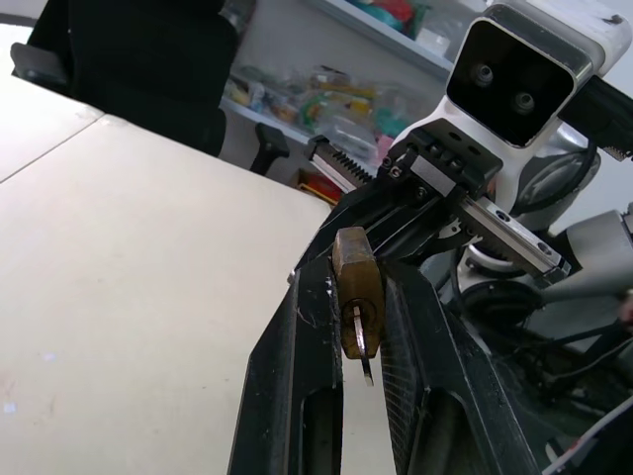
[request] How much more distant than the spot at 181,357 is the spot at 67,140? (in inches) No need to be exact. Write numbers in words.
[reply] Eight inches
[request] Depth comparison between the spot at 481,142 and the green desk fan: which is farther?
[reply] Not in this picture
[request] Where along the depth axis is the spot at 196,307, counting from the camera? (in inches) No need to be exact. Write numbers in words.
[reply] Twelve inches
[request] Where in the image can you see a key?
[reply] 360,342
